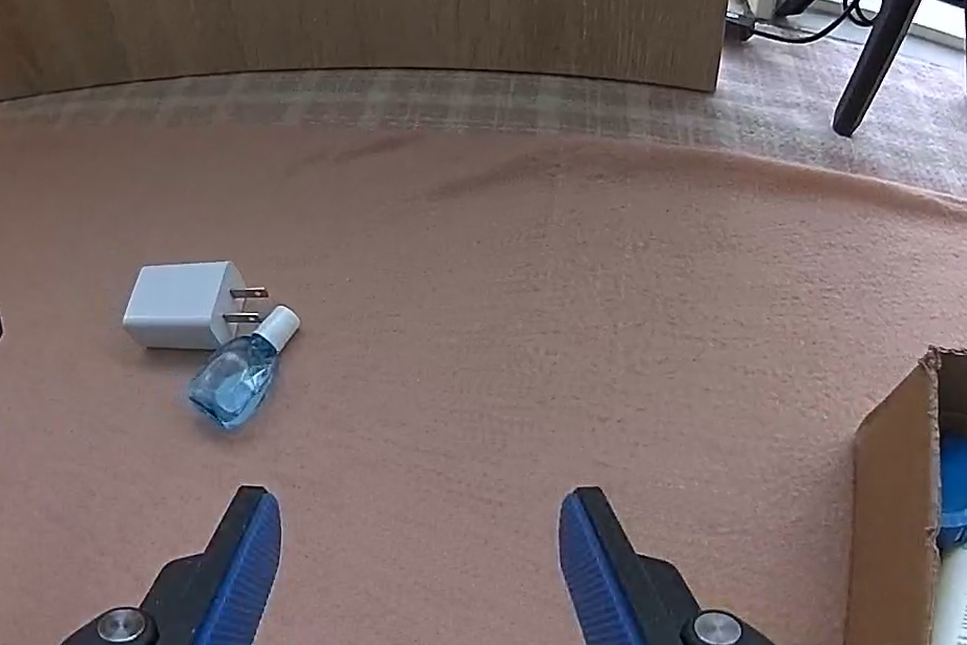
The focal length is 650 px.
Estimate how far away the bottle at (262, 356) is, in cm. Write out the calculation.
Real size ~ 5.5 cm
Edges: (206, 412), (299, 320)
Size in pixels = sqrt((299 - 206)**2 + (412 - 320)**2) = 131 px
Distance from the camera = focal length * real size / size in pixels = 650 * 5.5 / 131 = 27.3 cm
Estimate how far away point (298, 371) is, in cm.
26.7
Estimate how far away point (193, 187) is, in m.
0.337
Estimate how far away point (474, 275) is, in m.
0.278
